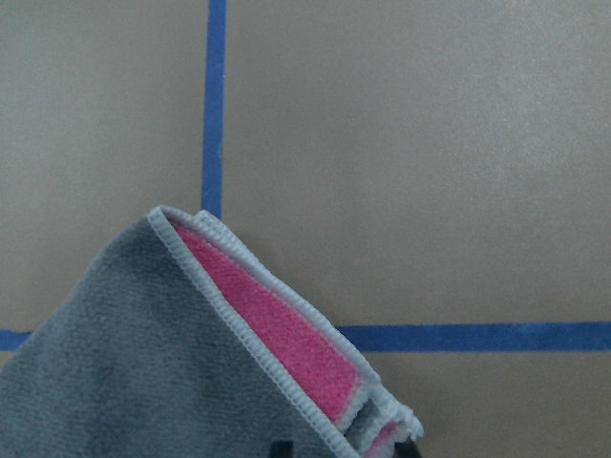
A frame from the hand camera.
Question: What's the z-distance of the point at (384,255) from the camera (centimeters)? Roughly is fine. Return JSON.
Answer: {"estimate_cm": 18}

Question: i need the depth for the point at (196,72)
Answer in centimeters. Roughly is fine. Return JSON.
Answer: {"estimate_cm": 22}

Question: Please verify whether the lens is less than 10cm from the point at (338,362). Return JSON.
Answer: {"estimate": false}

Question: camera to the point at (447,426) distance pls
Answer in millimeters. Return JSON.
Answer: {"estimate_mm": 159}

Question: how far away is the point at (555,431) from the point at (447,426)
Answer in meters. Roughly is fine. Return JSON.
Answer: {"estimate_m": 0.04}

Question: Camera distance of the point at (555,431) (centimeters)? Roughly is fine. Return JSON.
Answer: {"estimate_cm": 15}

